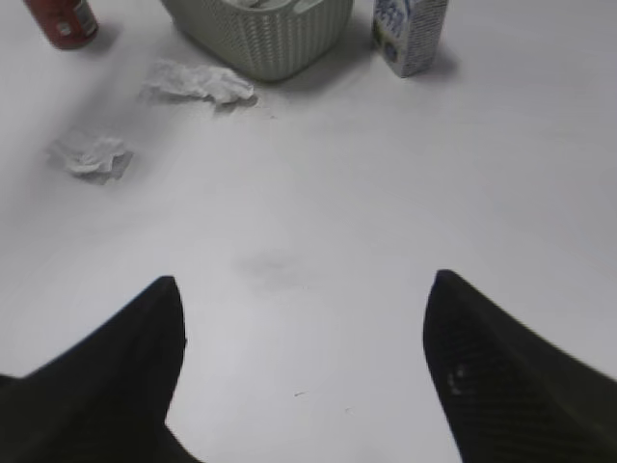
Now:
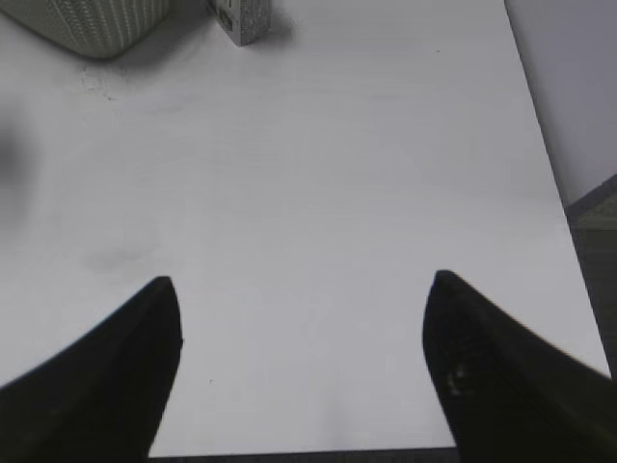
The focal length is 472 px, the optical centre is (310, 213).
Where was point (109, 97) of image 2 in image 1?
[272, 117]
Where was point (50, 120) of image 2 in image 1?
[218, 132]
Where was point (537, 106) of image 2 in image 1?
out of view
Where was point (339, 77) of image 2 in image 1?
[506, 112]
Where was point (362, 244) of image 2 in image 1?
[527, 290]
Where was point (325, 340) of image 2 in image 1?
hidden
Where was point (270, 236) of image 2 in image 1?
[419, 267]
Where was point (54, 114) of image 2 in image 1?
[222, 127]
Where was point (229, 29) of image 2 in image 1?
[393, 60]
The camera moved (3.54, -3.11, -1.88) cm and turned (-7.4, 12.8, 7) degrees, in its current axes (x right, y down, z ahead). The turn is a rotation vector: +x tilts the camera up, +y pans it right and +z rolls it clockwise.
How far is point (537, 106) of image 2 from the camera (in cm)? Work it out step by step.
Same point in image 1: out of view, so can't triangulate
Estimated depth ≈ 48.5 cm
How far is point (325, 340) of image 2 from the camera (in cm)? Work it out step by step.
Same point in image 1: hidden, so can't triangulate
Estimated depth ≈ 35.7 cm
